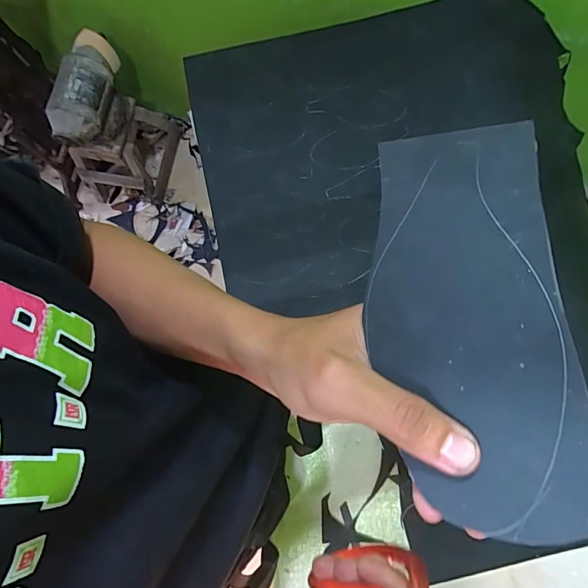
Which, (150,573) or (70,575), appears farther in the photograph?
(150,573)

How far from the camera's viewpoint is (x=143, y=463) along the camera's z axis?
10.72 inches

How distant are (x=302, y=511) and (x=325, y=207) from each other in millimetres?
471

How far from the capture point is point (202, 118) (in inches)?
30.16

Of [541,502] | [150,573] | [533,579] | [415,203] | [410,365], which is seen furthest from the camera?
[533,579]

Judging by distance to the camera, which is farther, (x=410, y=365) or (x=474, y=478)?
(x=410, y=365)

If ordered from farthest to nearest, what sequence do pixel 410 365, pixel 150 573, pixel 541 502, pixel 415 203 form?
pixel 150 573 > pixel 415 203 > pixel 410 365 > pixel 541 502

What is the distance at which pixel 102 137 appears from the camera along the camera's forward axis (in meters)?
1.161

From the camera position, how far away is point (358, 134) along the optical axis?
0.737 m

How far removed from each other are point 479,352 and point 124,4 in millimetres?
1332

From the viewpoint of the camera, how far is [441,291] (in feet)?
0.626

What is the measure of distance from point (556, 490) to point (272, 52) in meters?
0.841

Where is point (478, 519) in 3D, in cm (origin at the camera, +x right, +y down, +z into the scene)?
(6.9, 8.3, 15.9)

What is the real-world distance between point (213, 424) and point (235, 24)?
1189 mm

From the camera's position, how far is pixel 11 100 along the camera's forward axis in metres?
1.304

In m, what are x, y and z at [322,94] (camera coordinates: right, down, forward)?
(0.052, -0.361, 0.748)

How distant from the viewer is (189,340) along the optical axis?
281 mm

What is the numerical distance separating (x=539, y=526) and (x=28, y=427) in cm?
21.6

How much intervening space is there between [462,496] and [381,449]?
20.26 inches

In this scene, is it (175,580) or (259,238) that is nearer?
(175,580)

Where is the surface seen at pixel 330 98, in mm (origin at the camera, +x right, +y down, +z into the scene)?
(67, -354, 749)

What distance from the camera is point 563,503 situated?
0.484 ft

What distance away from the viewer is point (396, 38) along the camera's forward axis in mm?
762
